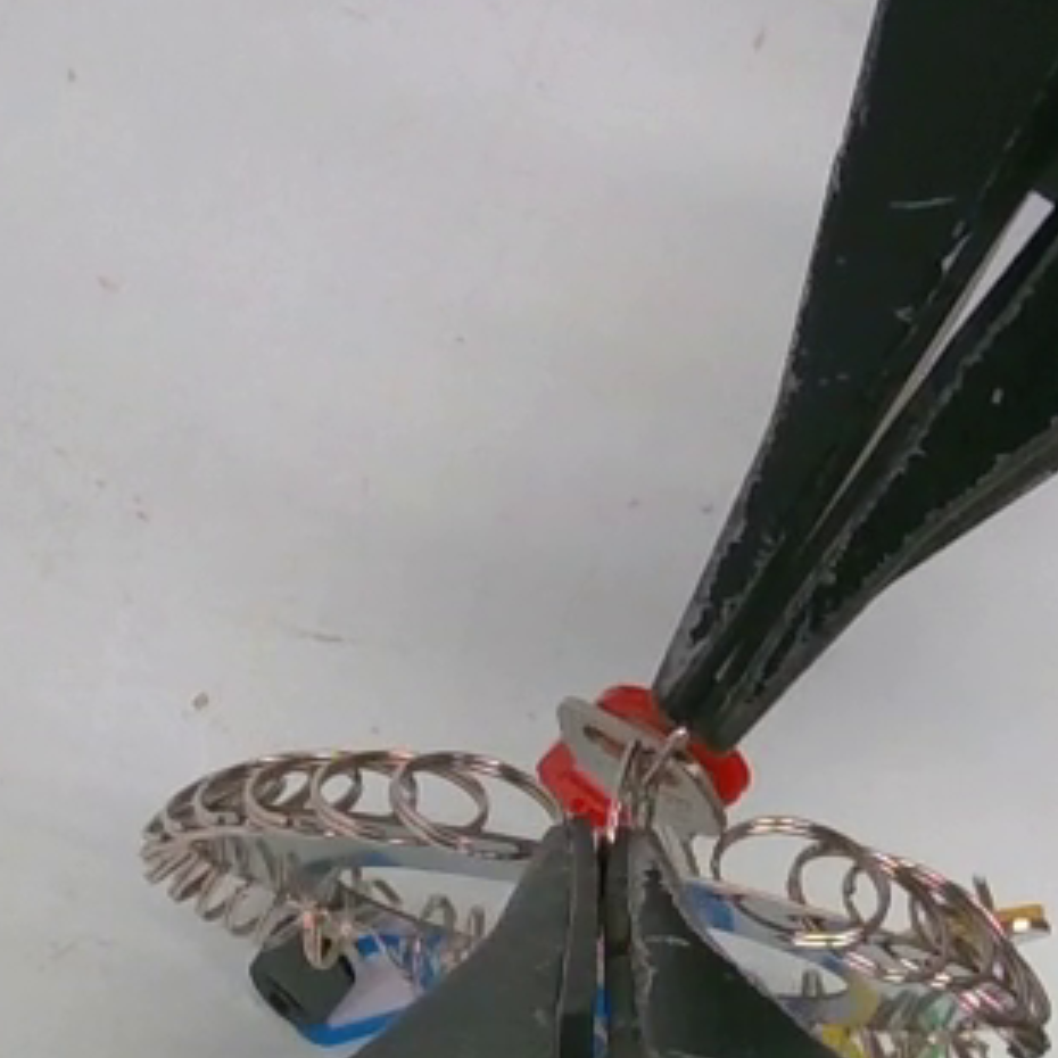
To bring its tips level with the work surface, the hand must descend 7.3 inches.
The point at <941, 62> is 9.8 inches above the work surface.
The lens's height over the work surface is 13.1 inches.
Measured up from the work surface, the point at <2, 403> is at 0.0 inches.
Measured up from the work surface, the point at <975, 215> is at 9.4 inches.
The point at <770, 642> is 7.9 inches above the work surface.
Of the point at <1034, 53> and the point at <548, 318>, the point at <1034, 53> is higher.
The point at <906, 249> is 9.3 inches above the work surface.
